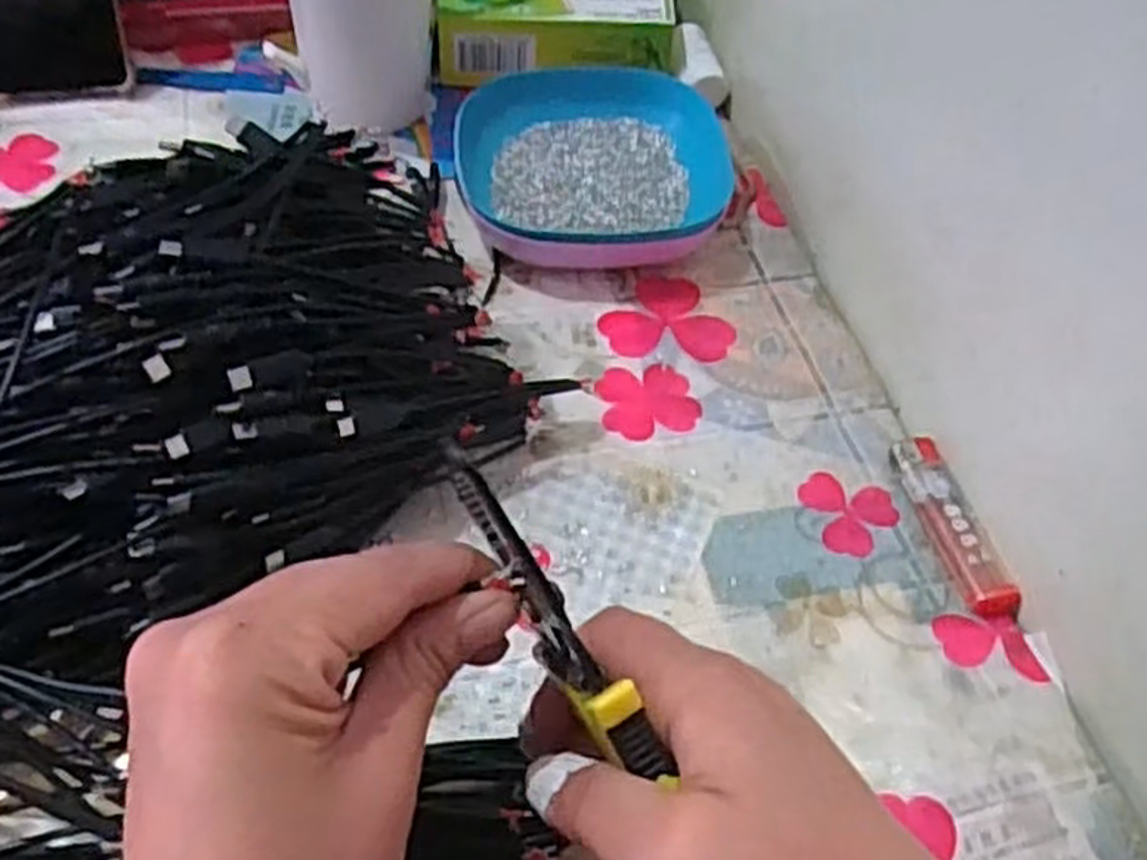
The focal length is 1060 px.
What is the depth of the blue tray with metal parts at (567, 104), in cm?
55.9
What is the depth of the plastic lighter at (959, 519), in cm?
45.1
